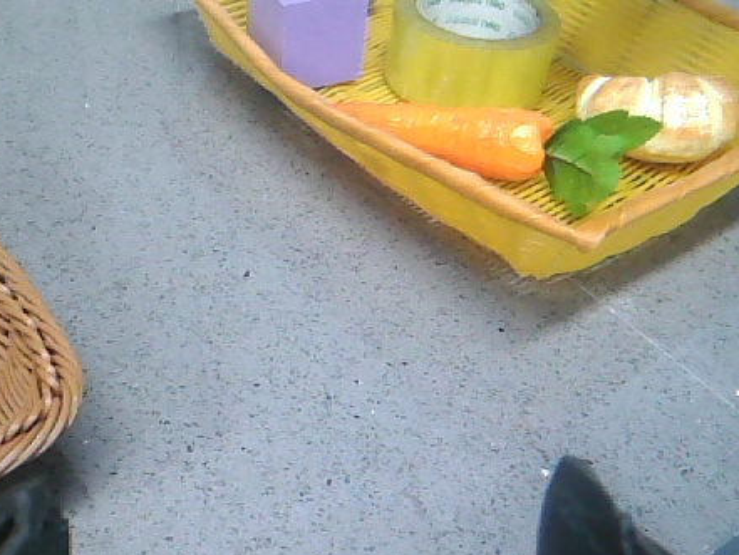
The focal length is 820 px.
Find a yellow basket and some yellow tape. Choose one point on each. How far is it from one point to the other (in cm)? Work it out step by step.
Yellow basket: at (615, 37), depth ≈ 58.8 cm
Yellow tape: at (451, 57), depth ≈ 51.3 cm
Gap in the image plane ≈ 13.4 cm
Depth gap = 58.8 - 51.3 = 7.5 cm
Distance = √(gap in the image plane² + depth gap²) = √(13.4² + 7.5²) = 15.4 cm
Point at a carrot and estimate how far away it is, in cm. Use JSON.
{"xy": [496, 143], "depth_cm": 46.3}
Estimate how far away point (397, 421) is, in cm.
37.4
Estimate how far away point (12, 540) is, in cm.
9.3
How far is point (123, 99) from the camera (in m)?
0.541
